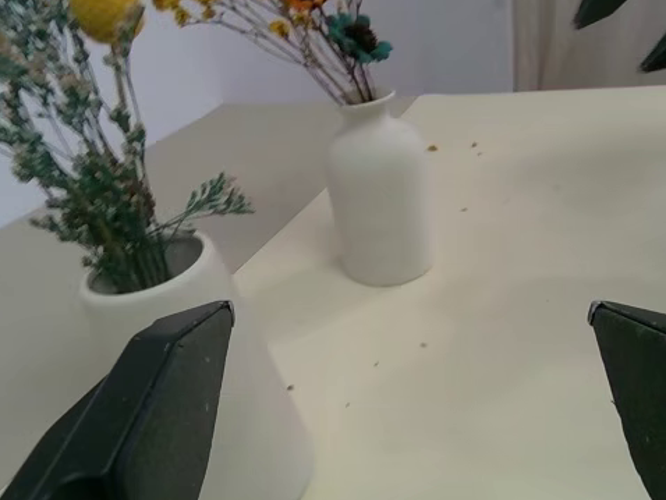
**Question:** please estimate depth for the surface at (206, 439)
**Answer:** approximately 86 millimetres

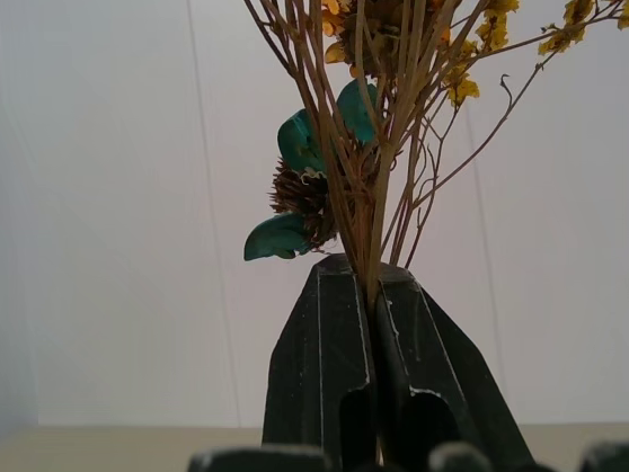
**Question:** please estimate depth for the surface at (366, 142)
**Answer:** approximately 94 millimetres

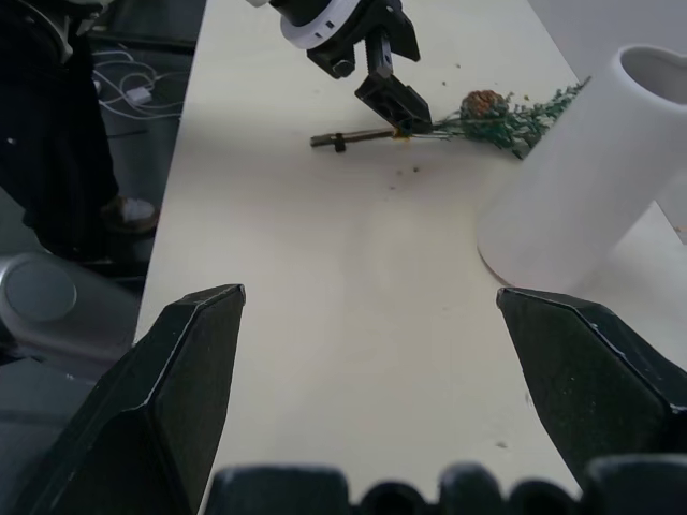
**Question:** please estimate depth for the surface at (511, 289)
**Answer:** approximately 101 millimetres

